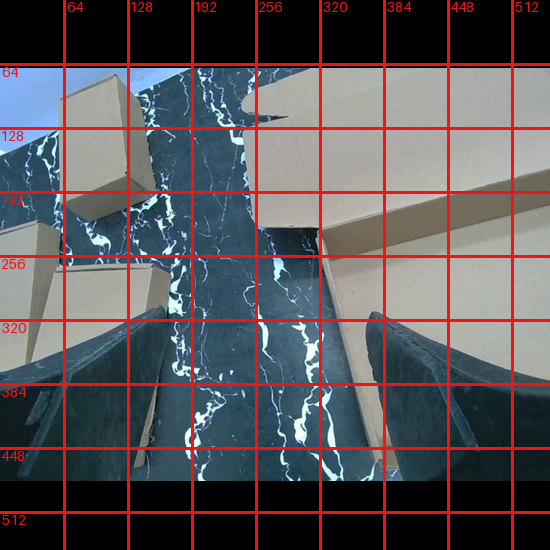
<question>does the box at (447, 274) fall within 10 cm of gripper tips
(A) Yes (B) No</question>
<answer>(B)</answer>
